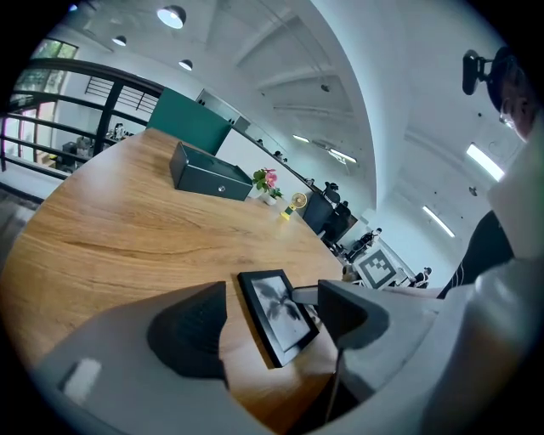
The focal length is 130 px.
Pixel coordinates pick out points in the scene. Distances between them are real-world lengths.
Between pixel [348, 132] and pixel [295, 273], how far is it?
=> 442.8 cm
Please compare pixel [348, 132] and pixel [281, 247] and say which is nearer to the camera.
=> pixel [281, 247]
Work out how far pixel [295, 273] is from the camera's viewpoint.
=> 32.2 cm
What is the distance between the camera and pixel [229, 111]?
=> 444.7 cm
What's the spatial distance between pixel [197, 207] and pixel [323, 234]?
=> 200.8 cm
Now determine: pixel [199, 211] or pixel [323, 234], which is farther from the camera?
=> pixel [323, 234]
Estimate the distance from the camera to pixel [197, 207].
=> 27.1 cm
Not the pixel distance, the real one: how far is pixel [229, 111] from pixel [281, 247]?
=> 658.8 cm
